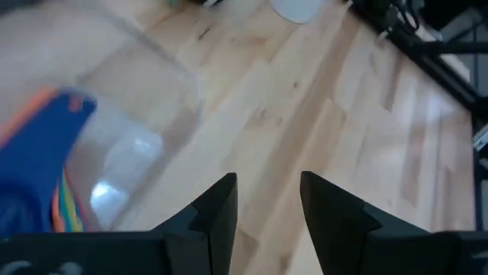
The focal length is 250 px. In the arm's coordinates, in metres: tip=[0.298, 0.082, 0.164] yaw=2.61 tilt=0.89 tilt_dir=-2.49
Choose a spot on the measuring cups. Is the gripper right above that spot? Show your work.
Measuring cups: pixel (36, 165)
Spot straight below the gripper: (186, 227)
Offset right in the image ~ -0.116 m
Offset up in the image ~ 0.026 m
Image right, in the arm's axes = (cos(yaw), sin(yaw)) = (cos(2.61), sin(2.61)) = (-0.862, 0.507)
Image up, in the arm's axes = (-sin(yaw), cos(yaw)) = (-0.507, -0.862)
Move = offset right * image right + offset up * image up = -0.116 * (-0.862, 0.507) + 0.026 * (-0.507, -0.862) = (0.087, -0.081) m
Target = tip + move = (0.298, 0.082) + (0.087, -0.081) = (0.385, 0.001) m
Length of the move = sqrt(0.087**2 + (-0.081)**2) = 0.119 m
Lined up (within 0.02 m)? 0.119 >= 0.02, so no
